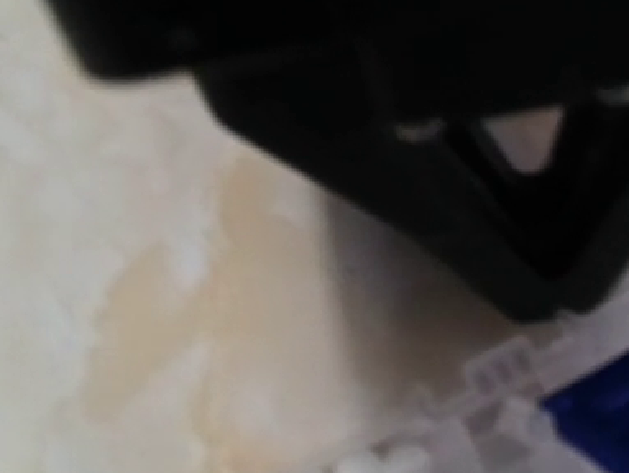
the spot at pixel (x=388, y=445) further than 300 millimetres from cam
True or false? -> False.
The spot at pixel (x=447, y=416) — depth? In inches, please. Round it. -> 5 inches.
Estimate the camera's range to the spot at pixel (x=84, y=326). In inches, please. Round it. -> 5 inches.
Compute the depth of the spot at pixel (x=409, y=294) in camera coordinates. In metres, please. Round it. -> 0.14 metres.
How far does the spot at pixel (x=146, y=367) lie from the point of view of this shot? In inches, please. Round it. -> 5 inches.
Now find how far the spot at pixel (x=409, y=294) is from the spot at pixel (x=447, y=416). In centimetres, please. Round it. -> 2 centimetres.
